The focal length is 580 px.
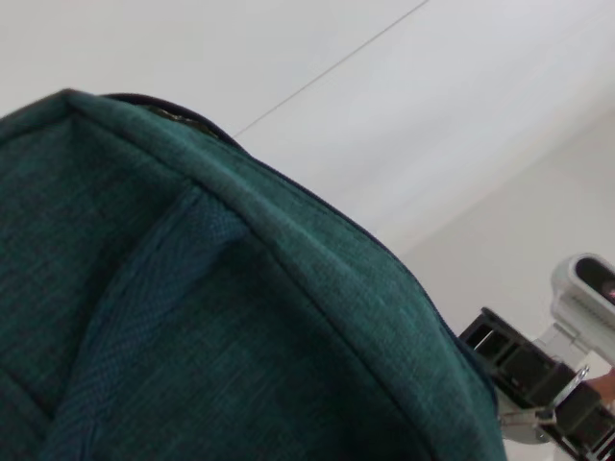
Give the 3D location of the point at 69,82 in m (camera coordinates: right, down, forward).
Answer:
(-0.190, -0.124, 0.485)

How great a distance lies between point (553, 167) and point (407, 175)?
85.3 cm

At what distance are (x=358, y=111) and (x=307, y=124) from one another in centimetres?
9.5

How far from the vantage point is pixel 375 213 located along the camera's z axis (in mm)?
1259

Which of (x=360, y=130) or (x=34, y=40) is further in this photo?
(x=360, y=130)

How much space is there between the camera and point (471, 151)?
1298 mm

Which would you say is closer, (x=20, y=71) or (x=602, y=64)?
(x=20, y=71)

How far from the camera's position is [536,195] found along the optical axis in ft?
5.895

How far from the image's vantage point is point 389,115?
0.892 meters

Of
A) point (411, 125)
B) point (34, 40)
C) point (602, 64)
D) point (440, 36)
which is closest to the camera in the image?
point (34, 40)

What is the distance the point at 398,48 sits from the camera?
0.746 m

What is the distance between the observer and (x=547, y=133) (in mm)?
1572

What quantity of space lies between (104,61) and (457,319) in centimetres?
143.0

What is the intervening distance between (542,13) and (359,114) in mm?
348

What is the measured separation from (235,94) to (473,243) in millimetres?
1304

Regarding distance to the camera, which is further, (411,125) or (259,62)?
(411,125)

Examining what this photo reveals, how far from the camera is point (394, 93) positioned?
84.3 centimetres

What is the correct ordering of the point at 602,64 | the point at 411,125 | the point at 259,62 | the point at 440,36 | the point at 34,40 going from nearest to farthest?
1. the point at 34,40
2. the point at 259,62
3. the point at 440,36
4. the point at 411,125
5. the point at 602,64

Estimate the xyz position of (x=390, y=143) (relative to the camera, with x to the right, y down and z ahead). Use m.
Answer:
(0.150, -0.151, 0.984)

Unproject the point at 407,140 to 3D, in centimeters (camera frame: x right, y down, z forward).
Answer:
(18.6, -16.2, 102.3)

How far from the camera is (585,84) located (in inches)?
54.61

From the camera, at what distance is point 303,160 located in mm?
846

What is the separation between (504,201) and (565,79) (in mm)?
587
